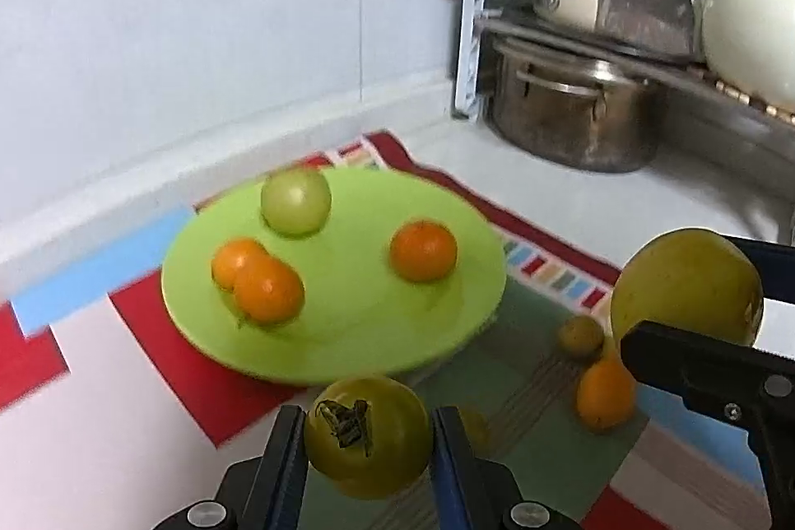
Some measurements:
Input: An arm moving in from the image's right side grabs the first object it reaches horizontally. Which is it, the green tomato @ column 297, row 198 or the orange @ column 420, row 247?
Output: The orange.
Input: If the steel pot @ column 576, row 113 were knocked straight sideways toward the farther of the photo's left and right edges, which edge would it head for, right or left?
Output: Left.
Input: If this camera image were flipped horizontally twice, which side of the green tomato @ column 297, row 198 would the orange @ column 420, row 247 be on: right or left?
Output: Right.
